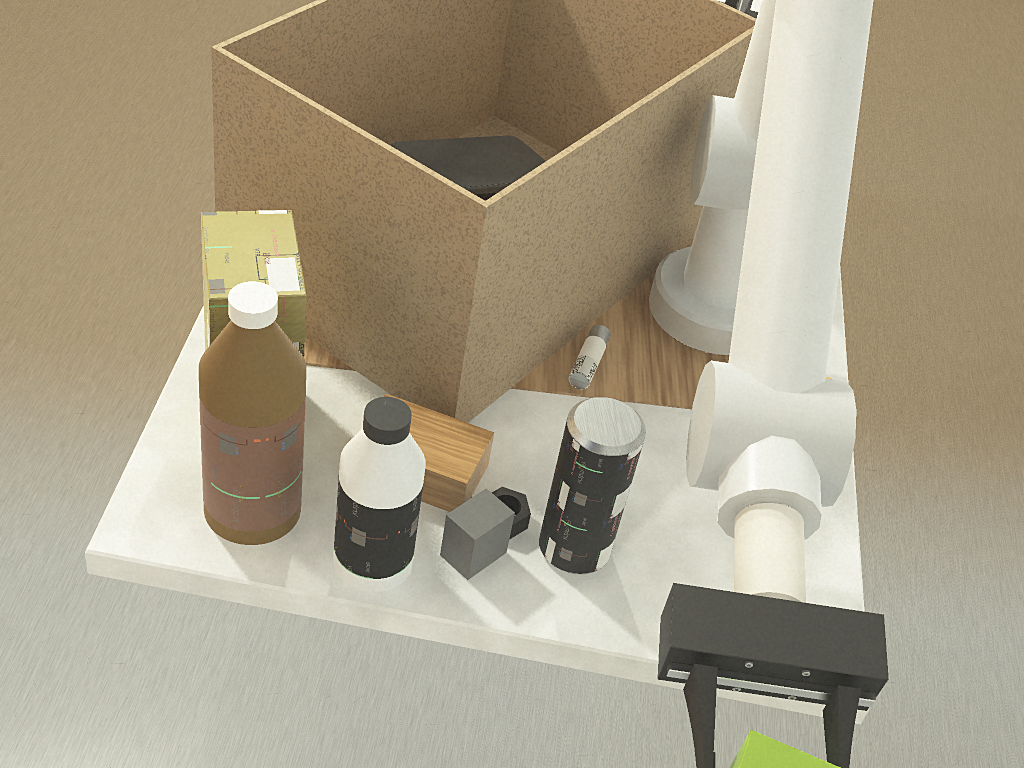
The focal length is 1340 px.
gripper opening for the bottle located at (379, 499) - 54mm
point-to-point distance the phone located at (475, 160)–the bottle located at (379, 499) - 417mm
farther target (the battery located at (589, 357), the bottle located at (379, 499)) - The battery
the phone depth value - 1169mm
